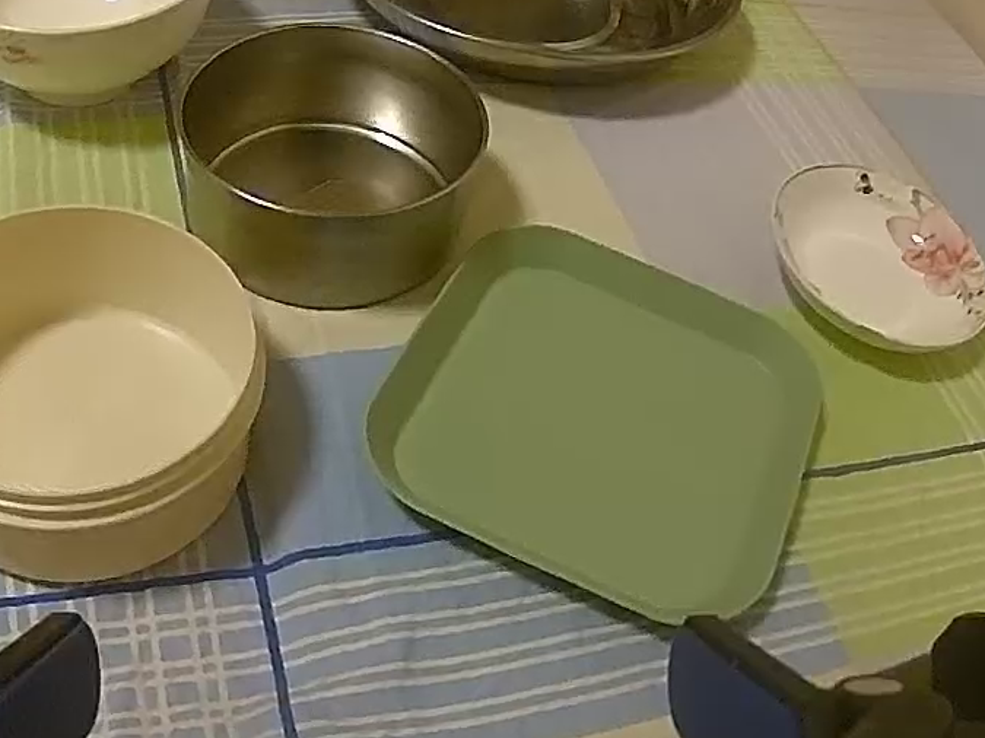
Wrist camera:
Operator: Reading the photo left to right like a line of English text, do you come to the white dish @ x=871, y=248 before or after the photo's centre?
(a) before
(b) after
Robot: b
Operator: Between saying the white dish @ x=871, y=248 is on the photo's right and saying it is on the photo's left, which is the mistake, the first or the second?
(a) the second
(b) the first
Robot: a
